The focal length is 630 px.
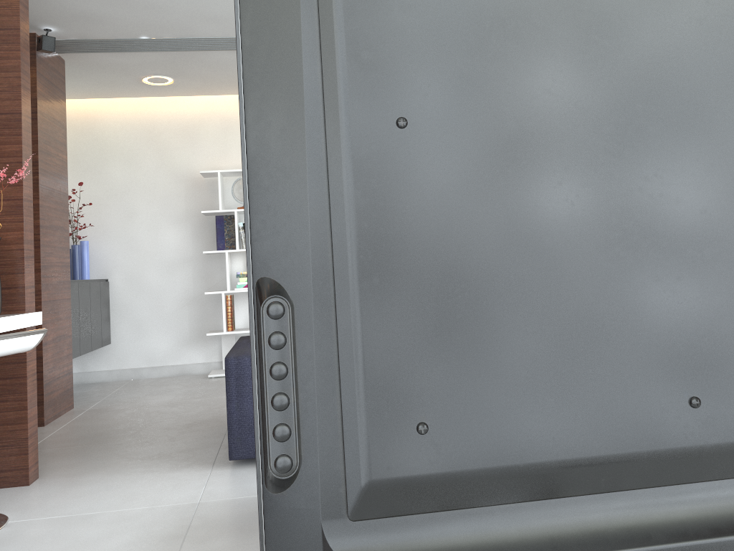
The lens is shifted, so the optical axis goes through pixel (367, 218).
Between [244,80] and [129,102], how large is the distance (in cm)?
592

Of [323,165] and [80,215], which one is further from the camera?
[80,215]

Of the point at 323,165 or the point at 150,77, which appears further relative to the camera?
the point at 150,77

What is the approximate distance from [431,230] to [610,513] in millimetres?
239

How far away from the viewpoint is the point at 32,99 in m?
4.15

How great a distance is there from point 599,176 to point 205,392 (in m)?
4.77

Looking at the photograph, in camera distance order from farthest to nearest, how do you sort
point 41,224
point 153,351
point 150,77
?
point 153,351 > point 150,77 > point 41,224

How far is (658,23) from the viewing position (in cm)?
48

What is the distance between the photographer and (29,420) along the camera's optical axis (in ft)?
9.35

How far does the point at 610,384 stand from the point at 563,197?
0.45 ft

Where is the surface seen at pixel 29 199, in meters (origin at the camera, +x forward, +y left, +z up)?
(2.97, 1.58, 0.09)

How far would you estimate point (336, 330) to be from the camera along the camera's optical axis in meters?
0.44

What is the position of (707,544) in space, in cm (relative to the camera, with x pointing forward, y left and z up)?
(44, -24, -23)

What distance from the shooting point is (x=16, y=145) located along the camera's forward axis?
2.92 meters

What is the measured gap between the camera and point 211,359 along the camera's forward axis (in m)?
5.80

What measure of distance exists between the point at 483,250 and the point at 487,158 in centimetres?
7

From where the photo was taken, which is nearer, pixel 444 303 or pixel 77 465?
pixel 444 303

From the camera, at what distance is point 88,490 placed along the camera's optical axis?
2695 mm

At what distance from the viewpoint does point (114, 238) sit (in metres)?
5.79

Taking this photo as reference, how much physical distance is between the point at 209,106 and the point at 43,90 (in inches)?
73.6

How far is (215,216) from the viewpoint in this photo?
5.70 m

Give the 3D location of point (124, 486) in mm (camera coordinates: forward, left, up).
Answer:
(2713, 1040, -1146)

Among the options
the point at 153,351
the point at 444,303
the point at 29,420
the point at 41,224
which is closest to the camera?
the point at 444,303
